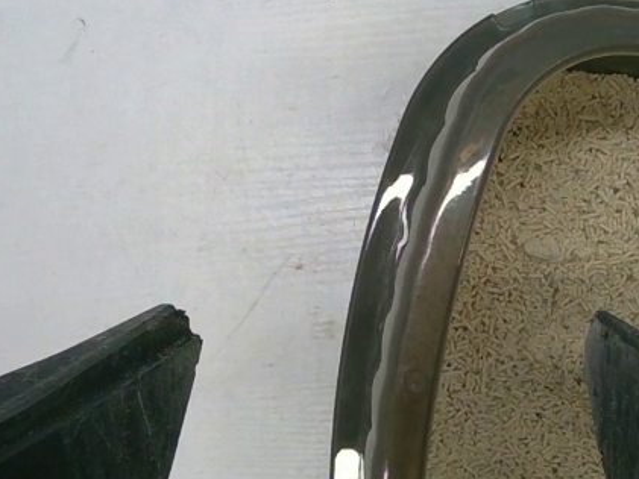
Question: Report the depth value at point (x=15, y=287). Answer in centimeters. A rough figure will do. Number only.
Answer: 34

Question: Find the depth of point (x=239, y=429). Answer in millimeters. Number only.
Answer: 307

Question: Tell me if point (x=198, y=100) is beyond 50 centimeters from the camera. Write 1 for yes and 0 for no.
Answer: 0

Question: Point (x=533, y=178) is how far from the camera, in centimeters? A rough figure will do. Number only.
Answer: 25

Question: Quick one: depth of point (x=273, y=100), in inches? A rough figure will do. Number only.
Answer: 12

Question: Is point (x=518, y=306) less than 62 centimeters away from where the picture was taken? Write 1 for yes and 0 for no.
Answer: 1

